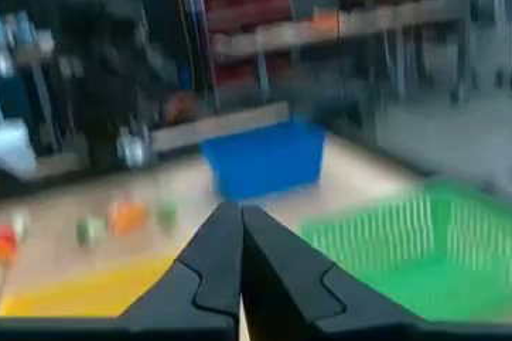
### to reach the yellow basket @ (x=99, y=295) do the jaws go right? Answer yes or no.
no

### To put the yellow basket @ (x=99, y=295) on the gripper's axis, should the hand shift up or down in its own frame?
down

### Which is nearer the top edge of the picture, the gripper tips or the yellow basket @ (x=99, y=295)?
the gripper tips

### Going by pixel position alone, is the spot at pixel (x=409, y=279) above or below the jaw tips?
below

